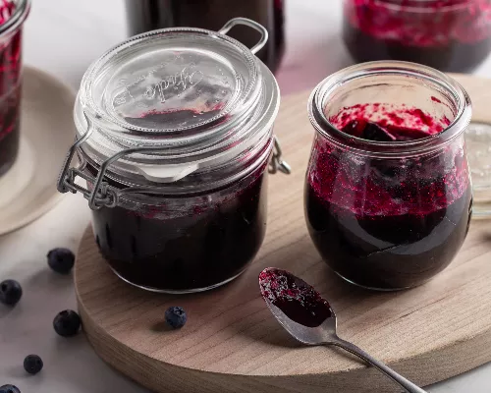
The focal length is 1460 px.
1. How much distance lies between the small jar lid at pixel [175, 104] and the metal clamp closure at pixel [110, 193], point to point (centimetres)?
around 5.5 cm
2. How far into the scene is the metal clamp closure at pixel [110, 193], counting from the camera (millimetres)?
around 677 mm
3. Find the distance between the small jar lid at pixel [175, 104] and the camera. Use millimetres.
around 697 mm
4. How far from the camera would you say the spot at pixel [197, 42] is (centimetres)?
around 73.3 cm
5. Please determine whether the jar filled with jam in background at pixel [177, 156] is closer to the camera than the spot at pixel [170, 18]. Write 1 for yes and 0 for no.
1
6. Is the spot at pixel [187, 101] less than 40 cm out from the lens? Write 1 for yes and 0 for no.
0
